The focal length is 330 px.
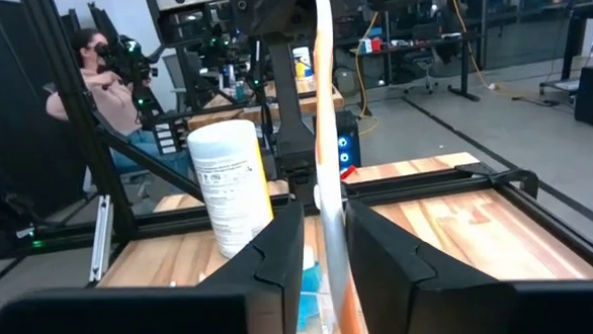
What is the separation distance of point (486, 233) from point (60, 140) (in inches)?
137.03

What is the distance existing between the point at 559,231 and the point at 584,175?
2.29 meters

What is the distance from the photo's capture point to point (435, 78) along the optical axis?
4936mm

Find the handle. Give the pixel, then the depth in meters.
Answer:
(326, 185), 0.116 meters

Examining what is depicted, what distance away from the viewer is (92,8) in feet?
11.50

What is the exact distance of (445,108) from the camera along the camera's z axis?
3.99 m

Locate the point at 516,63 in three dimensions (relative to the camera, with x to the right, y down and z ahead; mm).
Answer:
(3221, -1516, 4714)

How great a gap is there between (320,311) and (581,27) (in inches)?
188.64

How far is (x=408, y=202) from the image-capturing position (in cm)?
63.2

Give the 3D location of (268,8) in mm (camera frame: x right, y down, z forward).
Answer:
(-16, -91, 186)

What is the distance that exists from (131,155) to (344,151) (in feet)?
6.07

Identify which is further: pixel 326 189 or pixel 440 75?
pixel 440 75

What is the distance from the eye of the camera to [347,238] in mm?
111

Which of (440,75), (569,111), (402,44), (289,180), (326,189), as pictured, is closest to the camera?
(326,189)

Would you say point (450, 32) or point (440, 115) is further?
point (450, 32)

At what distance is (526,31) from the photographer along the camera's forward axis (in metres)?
4.54

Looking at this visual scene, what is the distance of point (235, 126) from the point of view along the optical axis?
522 millimetres

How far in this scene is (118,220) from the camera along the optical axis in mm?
637
